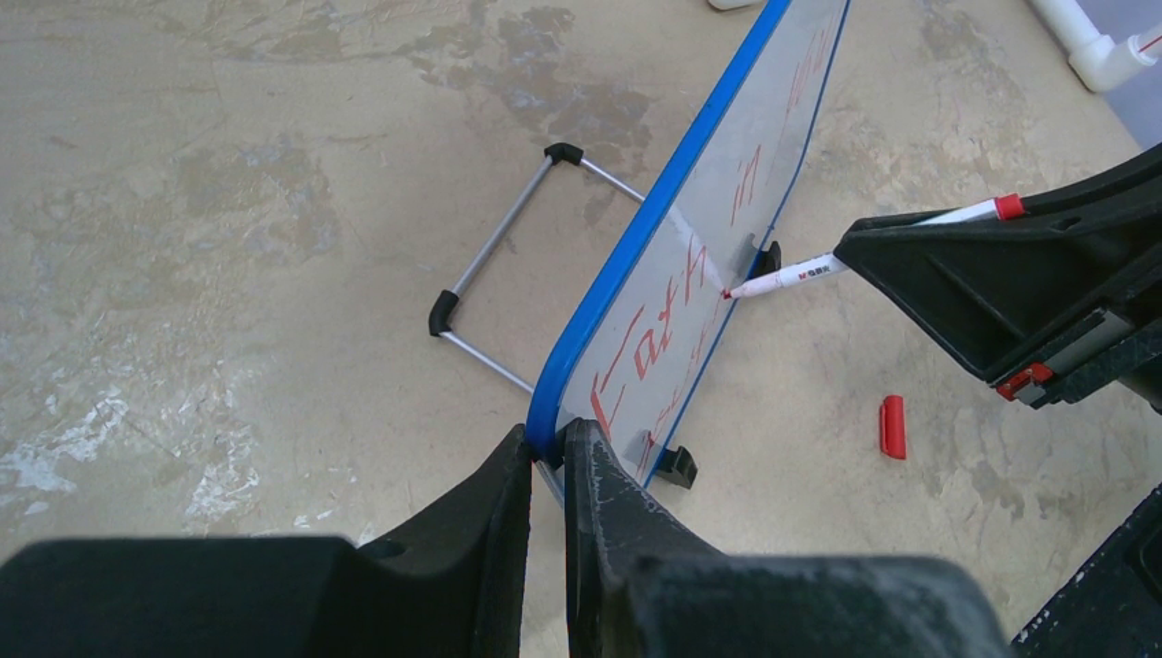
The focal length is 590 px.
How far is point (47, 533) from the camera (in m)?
0.26
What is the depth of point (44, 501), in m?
0.26
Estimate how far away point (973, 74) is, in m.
0.53
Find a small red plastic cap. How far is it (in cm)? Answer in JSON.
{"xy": [894, 439], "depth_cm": 38.4}
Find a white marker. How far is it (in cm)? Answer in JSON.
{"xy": [1002, 209], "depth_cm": 22.5}
